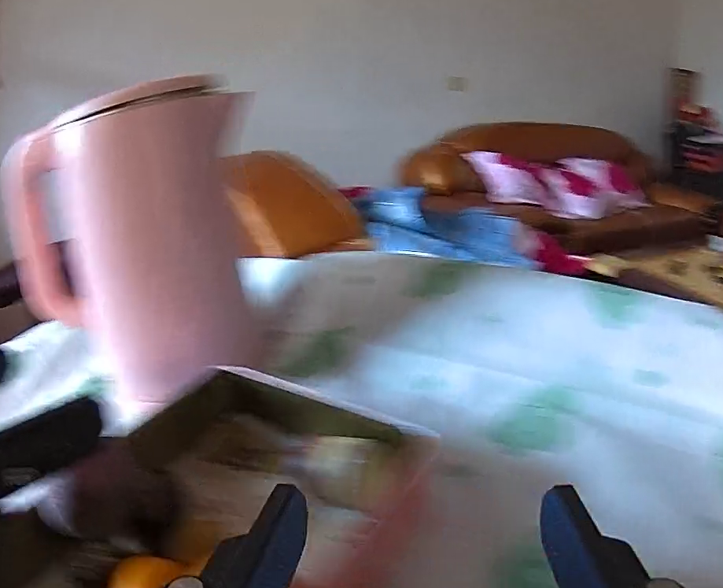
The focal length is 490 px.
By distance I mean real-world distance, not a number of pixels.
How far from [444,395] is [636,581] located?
0.813 feet

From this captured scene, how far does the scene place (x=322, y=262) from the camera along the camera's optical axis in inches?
17.15

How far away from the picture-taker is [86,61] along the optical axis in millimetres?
1868

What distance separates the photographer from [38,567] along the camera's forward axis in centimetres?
18.4

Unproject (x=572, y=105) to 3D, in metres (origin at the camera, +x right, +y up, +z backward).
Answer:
(1.457, 1.415, -3.073)

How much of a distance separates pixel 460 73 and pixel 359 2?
765 millimetres

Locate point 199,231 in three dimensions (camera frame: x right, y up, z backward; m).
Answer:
(-0.109, 0.045, -0.313)

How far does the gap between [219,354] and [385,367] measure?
0.121 m

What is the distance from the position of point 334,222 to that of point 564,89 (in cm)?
262.3

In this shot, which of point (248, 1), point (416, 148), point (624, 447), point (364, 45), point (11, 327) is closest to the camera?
point (624, 447)

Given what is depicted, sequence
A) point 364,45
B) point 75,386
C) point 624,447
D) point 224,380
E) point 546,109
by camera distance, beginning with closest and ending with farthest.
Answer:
point 624,447, point 224,380, point 75,386, point 364,45, point 546,109

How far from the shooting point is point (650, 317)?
0.287m

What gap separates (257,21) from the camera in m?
2.172

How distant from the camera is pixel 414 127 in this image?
2.698 meters

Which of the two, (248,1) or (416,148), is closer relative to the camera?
(248,1)

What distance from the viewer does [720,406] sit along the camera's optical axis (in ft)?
0.786

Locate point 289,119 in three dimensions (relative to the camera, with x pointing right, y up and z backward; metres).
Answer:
(-0.392, 0.921, -2.407)

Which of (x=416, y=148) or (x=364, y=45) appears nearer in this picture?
(x=364, y=45)

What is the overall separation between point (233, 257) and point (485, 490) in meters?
0.232

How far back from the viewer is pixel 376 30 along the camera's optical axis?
95.82 inches

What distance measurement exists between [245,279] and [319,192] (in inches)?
39.29

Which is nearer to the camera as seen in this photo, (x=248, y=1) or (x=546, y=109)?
(x=248, y=1)

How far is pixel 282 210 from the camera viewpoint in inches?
50.17
